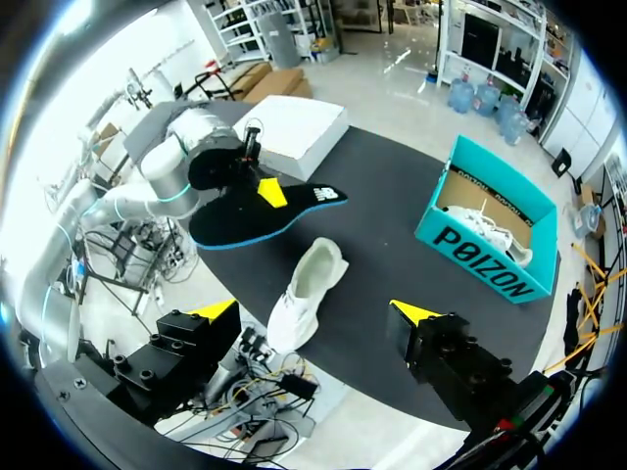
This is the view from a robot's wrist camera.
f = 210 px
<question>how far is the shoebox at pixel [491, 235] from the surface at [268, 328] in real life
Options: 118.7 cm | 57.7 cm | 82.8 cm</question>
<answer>57.7 cm</answer>
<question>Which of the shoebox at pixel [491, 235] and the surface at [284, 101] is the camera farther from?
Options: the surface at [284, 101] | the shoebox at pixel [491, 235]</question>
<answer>the surface at [284, 101]</answer>
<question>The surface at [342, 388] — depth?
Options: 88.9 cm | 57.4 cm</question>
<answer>88.9 cm</answer>
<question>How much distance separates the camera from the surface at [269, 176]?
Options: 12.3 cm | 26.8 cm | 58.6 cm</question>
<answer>26.8 cm</answer>
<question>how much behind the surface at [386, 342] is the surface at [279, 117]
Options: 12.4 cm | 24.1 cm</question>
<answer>24.1 cm</answer>
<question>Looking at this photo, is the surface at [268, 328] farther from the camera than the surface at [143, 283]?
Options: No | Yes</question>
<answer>No</answer>
